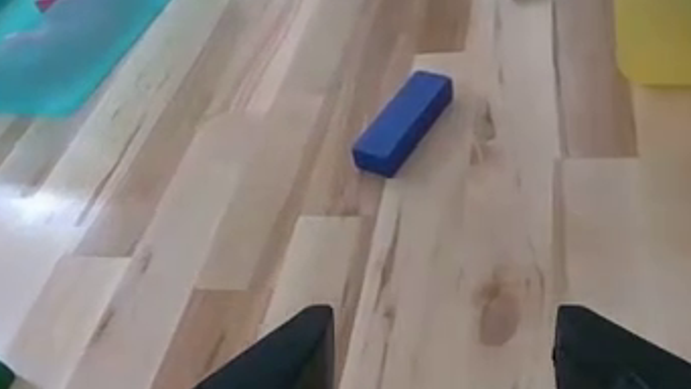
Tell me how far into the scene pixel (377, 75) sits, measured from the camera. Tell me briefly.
42.9 cm or so.
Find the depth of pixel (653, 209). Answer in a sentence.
I'd say 30.6 cm.
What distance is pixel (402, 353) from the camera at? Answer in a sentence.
It's about 28.3 cm away.
